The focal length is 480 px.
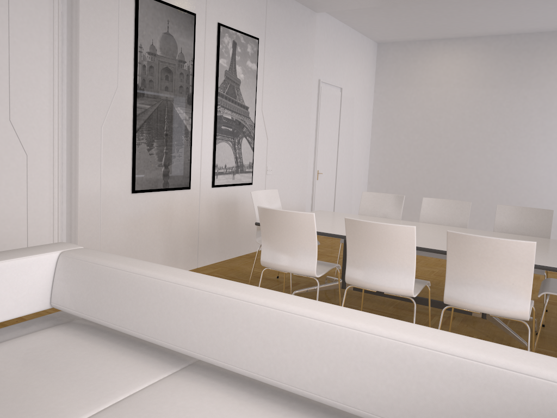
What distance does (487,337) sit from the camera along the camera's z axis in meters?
3.70

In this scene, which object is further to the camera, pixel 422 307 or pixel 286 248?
pixel 422 307

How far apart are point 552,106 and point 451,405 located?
824 cm

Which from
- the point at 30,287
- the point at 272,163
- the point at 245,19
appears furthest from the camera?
the point at 272,163

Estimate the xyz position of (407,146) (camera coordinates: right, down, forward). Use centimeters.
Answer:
(252, -103, 940)

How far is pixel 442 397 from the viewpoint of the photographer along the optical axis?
4.21 ft

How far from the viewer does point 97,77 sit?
3.96 m

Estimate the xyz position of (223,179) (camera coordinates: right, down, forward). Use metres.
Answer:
(-0.62, -0.22, 5.51)

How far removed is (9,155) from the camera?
358 centimetres

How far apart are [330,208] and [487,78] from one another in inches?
143

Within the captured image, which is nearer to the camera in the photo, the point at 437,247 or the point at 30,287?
the point at 30,287

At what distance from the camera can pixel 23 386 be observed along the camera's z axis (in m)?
1.62

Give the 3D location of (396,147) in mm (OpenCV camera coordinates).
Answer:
(2335, -1019, 9517)

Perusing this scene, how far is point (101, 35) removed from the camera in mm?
3960

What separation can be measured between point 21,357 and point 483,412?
1.62 meters

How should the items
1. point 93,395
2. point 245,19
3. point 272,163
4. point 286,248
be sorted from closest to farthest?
point 93,395, point 286,248, point 245,19, point 272,163

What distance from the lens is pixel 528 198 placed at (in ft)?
27.4

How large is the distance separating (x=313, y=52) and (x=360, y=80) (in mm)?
2276

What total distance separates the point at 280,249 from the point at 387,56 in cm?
706

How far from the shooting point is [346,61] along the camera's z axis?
27.6 feet

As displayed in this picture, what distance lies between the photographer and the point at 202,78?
5.05 m

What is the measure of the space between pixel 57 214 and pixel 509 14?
6.82 meters

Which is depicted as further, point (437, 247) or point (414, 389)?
point (437, 247)
